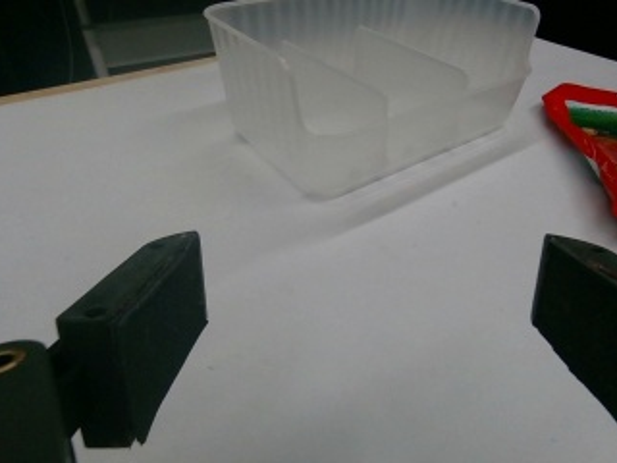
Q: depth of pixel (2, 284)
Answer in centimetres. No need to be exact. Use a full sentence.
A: In camera coordinates, pixel (2, 284) has a depth of 22 cm.
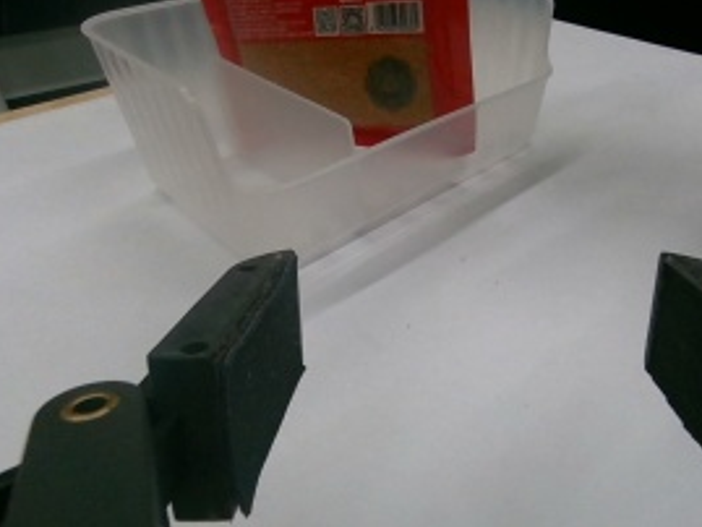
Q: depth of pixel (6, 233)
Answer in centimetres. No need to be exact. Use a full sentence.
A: In camera coordinates, pixel (6, 233) has a depth of 31 cm.
